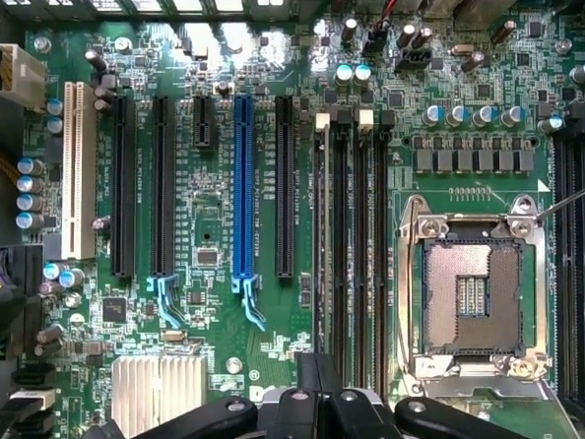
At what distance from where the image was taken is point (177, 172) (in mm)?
199

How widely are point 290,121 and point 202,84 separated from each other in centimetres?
5.2

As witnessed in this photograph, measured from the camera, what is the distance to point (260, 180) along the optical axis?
20.0cm

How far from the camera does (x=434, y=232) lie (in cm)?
19.6

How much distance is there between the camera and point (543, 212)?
0.192 meters

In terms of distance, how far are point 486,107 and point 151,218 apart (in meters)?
0.176

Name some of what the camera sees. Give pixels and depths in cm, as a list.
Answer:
- dark-green motherboard [218,227]: 19.8 cm

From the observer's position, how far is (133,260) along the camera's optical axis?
19.5 centimetres

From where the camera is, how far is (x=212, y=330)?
196mm

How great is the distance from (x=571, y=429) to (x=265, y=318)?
14.7 centimetres

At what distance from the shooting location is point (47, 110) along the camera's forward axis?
0.622 ft

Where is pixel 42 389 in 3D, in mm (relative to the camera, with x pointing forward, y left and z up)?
(190, 125, -85)

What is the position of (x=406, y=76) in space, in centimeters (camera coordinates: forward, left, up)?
(20.2, -5.9, 7.5)

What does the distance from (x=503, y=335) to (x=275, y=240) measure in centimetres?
12.6

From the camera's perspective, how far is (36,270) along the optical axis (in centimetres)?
19.1
